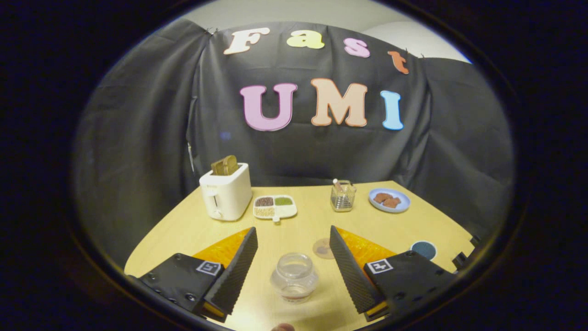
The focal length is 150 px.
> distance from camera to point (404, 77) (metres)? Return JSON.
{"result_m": 0.755}
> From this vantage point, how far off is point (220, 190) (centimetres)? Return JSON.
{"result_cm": 40.5}
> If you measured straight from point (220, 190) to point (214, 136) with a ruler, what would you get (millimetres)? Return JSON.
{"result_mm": 486}
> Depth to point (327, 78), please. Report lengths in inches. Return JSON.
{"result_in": 27.5}
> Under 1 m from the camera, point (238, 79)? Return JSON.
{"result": true}
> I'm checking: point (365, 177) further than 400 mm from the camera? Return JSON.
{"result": true}
